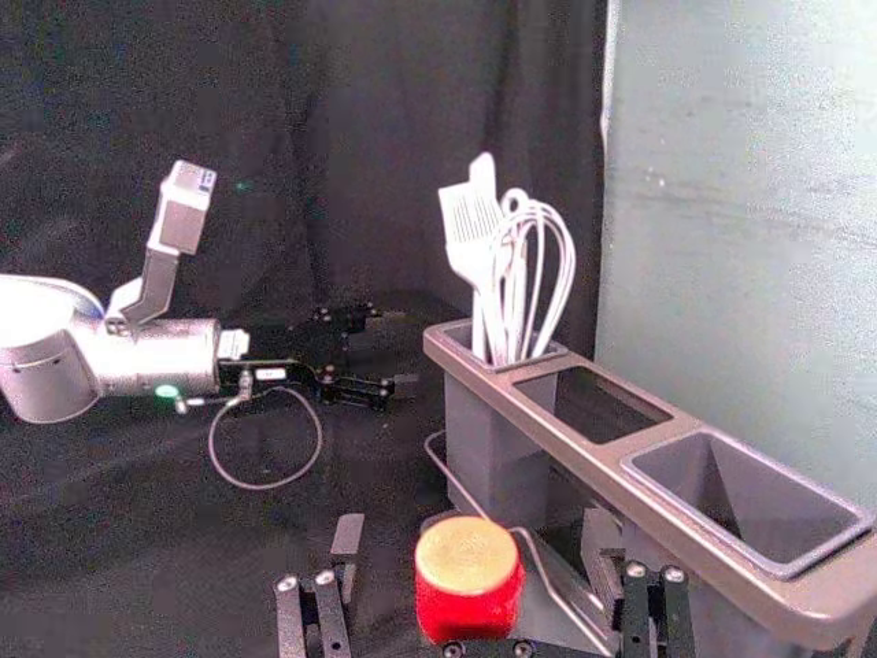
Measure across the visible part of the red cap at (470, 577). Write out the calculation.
Actual size ≈ 2.7 cm
Edges: (416, 580), (524, 576)
Apparent size = √((524 − 416)² + (580 − 576)²) = 108 px
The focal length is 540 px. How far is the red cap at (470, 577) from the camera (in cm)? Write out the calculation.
Distance = focal length × actual size ÷ apparent size = 540 × 2.7 ÷ 108 = 13.5 cm
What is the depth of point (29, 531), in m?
0.404
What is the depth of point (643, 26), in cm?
78.9
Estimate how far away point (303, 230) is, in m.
0.813
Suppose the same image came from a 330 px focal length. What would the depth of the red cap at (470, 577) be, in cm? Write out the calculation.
Distance = focal length × actual size ÷ apparent size = 330 × 2.7 ÷ 108 = 8.3 cm
